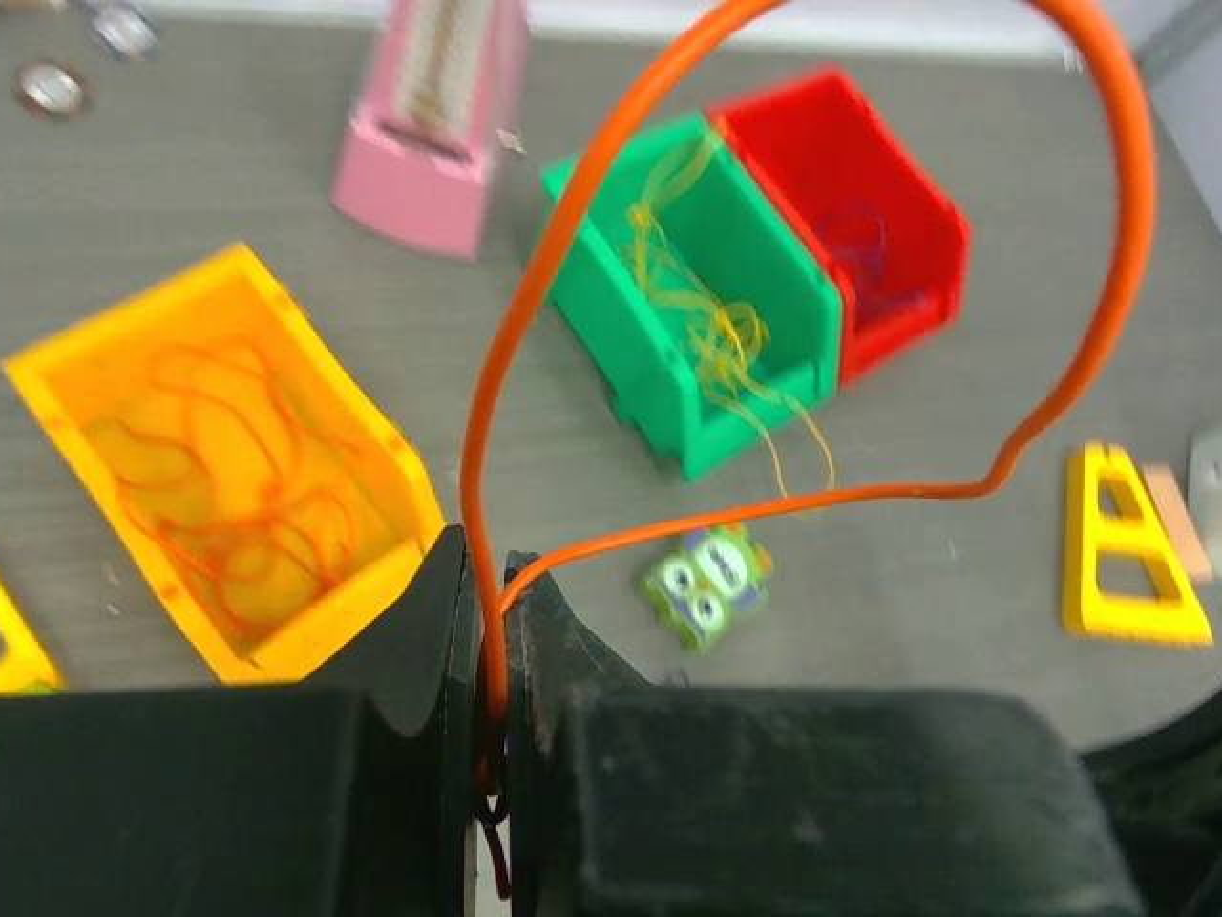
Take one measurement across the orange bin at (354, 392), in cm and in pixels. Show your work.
True size ≈ 11.7 cm
Edges: (123, 540), (353, 384)
Size in pixels = √((353 - 123)² + (540 - 384)²) = 278 px
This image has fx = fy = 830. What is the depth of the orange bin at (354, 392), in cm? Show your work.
Distance = focal length · true size / size in pixels = 830 · 11.7 / 278 = 34.9 cm
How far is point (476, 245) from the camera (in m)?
0.501
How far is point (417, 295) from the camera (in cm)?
49.3
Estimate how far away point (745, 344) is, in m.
0.513
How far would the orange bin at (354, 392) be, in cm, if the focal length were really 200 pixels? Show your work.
Distance = focal length · true size / size in pixels = 200 · 11.7 / 278 = 8.4 cm
